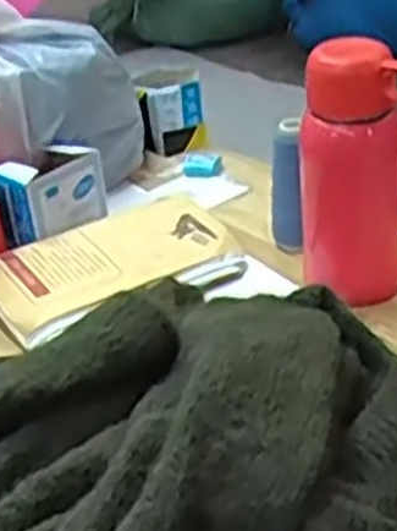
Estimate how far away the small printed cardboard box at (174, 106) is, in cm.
104.5
